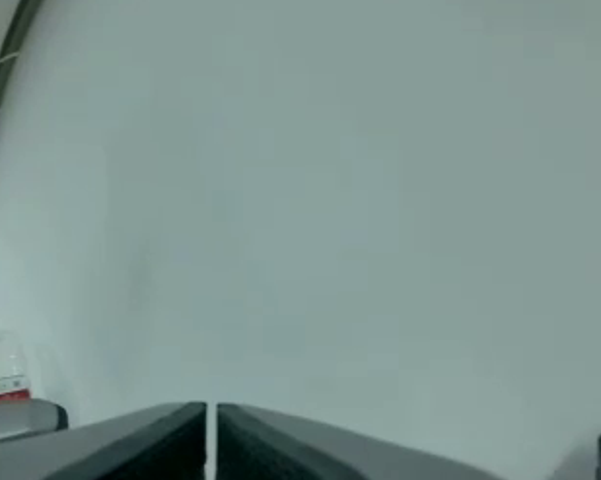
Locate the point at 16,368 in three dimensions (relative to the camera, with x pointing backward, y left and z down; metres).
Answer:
(-0.543, 0.791, 0.380)

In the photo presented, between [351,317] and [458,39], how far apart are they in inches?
10.90

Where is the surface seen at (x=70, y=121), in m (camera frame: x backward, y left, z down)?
(-0.546, 0.539, -0.305)

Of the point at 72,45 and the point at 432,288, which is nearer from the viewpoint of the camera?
the point at 432,288

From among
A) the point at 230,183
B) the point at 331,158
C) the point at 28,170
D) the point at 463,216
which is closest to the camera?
the point at 463,216

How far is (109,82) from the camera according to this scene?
1.541ft

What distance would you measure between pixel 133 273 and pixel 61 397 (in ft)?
1.92

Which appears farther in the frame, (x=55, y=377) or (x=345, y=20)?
(x=55, y=377)

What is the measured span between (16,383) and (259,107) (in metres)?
0.91

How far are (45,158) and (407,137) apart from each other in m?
0.89

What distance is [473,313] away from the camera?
0.795ft

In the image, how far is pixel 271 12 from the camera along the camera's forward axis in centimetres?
31.8

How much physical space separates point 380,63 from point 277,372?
33.9 centimetres

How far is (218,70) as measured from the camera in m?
0.35

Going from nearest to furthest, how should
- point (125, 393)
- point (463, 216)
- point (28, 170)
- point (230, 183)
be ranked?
point (463, 216) → point (230, 183) → point (125, 393) → point (28, 170)

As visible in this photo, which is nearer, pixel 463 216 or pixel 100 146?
pixel 463 216

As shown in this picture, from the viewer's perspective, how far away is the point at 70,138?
542 millimetres

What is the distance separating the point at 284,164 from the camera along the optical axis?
315 mm

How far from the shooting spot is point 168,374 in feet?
1.28

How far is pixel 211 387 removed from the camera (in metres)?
0.36

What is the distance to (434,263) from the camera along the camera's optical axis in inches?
10.10

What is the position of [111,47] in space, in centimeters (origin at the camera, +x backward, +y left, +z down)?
(-47.2, 36.9, -42.0)

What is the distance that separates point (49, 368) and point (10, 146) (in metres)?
0.97
